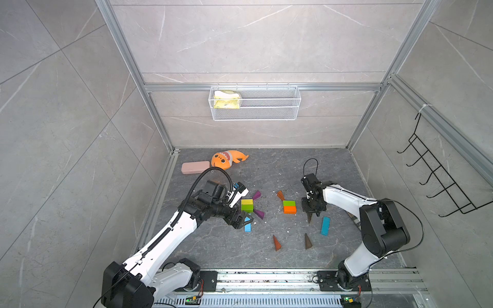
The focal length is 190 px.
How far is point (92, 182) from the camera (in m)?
0.661
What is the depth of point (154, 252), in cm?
43.8
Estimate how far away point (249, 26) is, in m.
0.748
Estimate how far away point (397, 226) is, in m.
0.479
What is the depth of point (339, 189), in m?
0.624
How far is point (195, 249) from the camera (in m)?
0.833
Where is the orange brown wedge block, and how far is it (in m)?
(279, 194), 0.991 m
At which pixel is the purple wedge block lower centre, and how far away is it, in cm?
(261, 214), 92.3 cm
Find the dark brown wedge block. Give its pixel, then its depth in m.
(308, 244), 0.820 m
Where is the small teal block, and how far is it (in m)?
(326, 220), 0.910 m
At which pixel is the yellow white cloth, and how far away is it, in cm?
(223, 99), 88.4 cm
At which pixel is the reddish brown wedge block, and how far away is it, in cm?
(278, 245), 82.5 cm
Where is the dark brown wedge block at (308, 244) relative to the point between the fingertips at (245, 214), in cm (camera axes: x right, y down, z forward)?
27.3, 15.0, 6.5
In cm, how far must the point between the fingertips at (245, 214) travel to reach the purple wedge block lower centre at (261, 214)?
18.9
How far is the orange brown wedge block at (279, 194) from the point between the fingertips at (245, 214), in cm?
29.6
